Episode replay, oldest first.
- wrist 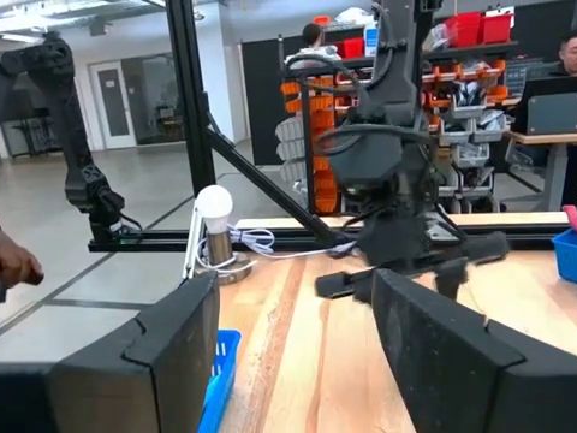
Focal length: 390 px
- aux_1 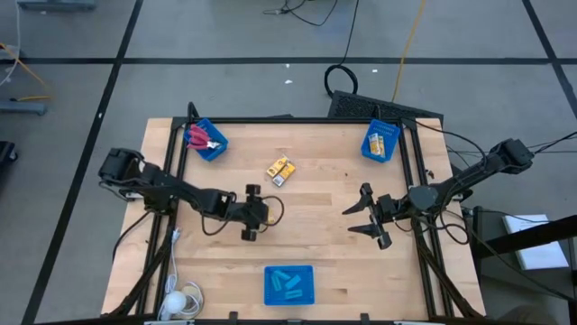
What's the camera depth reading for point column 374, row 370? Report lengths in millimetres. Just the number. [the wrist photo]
435
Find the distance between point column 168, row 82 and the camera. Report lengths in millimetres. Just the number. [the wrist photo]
4842
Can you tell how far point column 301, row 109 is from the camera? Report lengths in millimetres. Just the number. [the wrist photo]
2629
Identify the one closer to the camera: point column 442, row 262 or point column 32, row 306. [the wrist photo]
point column 442, row 262
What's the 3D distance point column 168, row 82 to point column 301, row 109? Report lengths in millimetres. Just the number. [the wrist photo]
2916
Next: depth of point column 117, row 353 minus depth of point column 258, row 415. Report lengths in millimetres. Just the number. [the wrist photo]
-322
